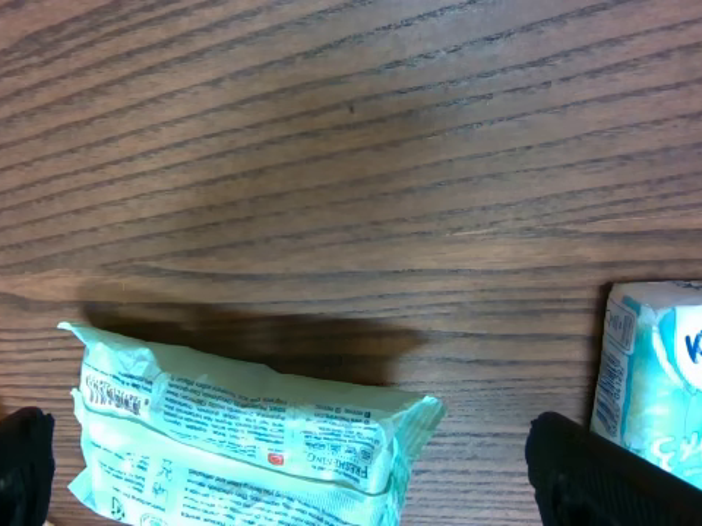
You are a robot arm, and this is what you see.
estimated depth of the spot at pixel (307, 37): 14 cm
the spot at pixel (683, 482) range from camera: 7 cm
distance from the spot at pixel (306, 227) to the spot at pixel (446, 458): 10 cm
the spot at pixel (225, 276) ↔ the spot at pixel (215, 139) distance: 5 cm
the spot at pixel (598, 34) distance to camera: 14 cm
the spot at pixel (225, 276) z-depth: 16 cm
the spot at pixel (215, 139) z-depth: 15 cm
